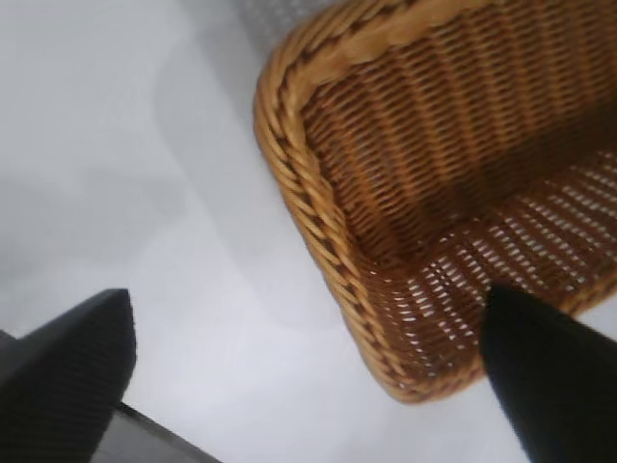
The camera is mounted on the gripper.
Based on this photo, what's the distance between pixel (x=474, y=410) and pixel (x=504, y=176), in cm? Answer: 20.2 centimetres
If I'm looking through this camera, how far away is pixel (x=44, y=445), in cm? Answer: 8.5 centimetres
Compute the depth of pixel (x=111, y=363) in camera coordinates. [cm] Answer: 11.0 centimetres
What's the z-distance of pixel (x=356, y=357) from the camera, in cm? Answer: 35.2 centimetres
pixel (x=474, y=410) further from lens than pixel (x=559, y=280)
(yes/no) Answer: yes
Quick check: how far is pixel (x=566, y=107) from pixel (x=44, y=445), in cm? Answer: 32.6 centimetres
Tell me how far into the scene pixel (x=504, y=176) sits, measured from the camera. [cm] Answer: 31.9 centimetres
